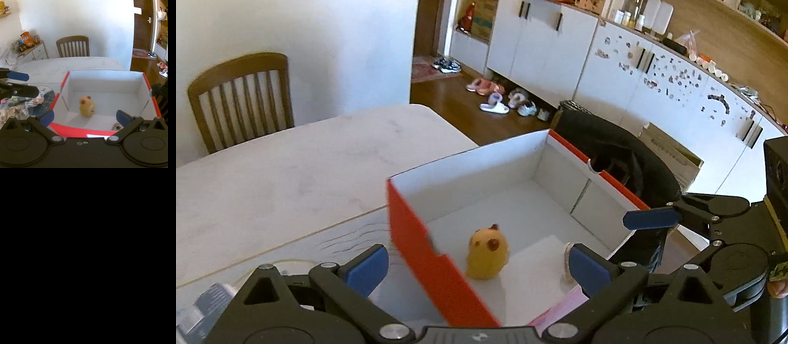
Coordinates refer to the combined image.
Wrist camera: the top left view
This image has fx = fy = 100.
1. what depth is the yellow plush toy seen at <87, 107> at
0.278 metres
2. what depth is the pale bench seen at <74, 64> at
0.611 metres
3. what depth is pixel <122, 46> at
1.165 metres
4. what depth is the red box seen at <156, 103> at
0.194 metres
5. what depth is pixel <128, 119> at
0.092 metres
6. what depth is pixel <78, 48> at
1.283 metres
